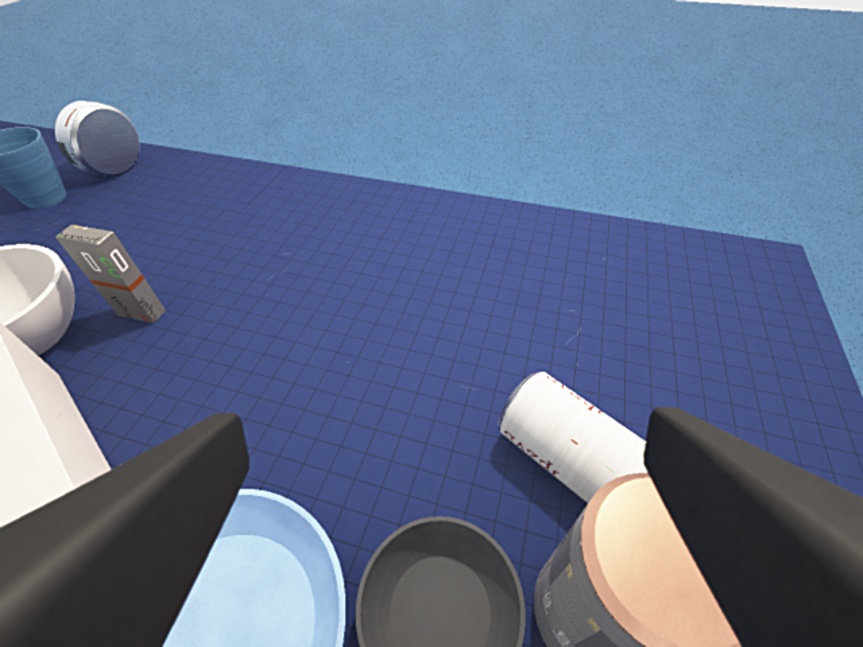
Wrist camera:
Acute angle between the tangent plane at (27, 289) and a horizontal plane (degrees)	57
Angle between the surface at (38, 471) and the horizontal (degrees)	0
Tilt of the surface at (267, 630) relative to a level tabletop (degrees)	0
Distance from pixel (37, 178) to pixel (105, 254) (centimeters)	27.7
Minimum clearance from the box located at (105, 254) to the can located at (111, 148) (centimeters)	24.1
